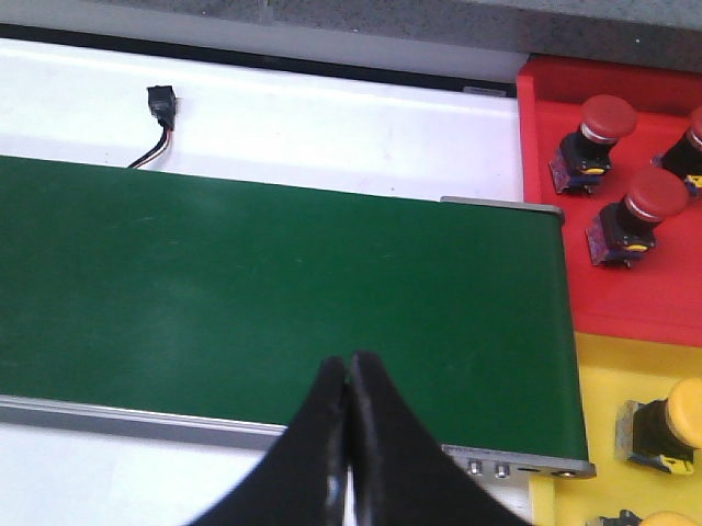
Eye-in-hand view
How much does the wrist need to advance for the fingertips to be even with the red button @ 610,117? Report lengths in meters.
0.283
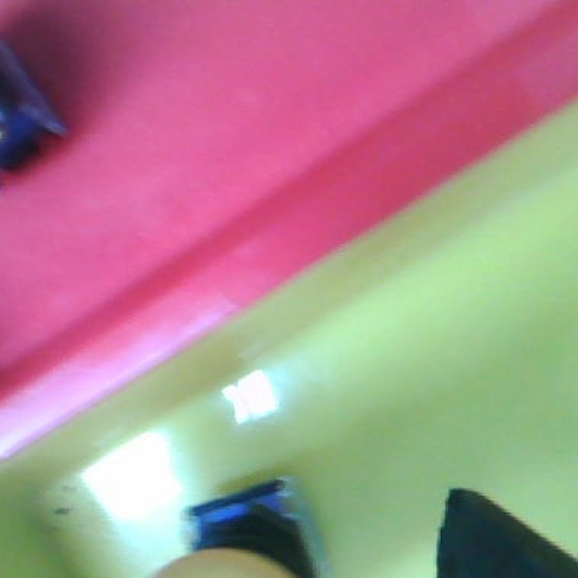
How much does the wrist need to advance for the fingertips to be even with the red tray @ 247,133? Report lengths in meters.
0.113
